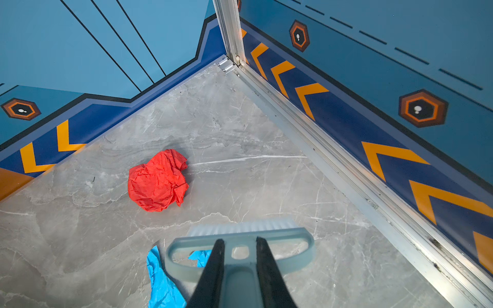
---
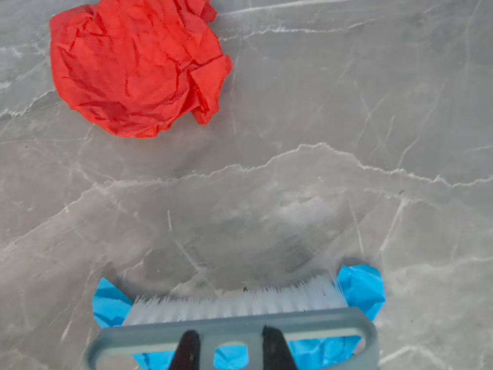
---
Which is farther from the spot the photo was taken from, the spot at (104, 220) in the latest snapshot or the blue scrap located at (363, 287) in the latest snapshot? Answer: spot at (104, 220) in the latest snapshot
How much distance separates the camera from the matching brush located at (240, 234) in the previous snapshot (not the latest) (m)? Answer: 0.097
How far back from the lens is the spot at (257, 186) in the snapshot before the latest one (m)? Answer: 0.301
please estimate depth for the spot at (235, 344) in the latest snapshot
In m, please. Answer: 0.089
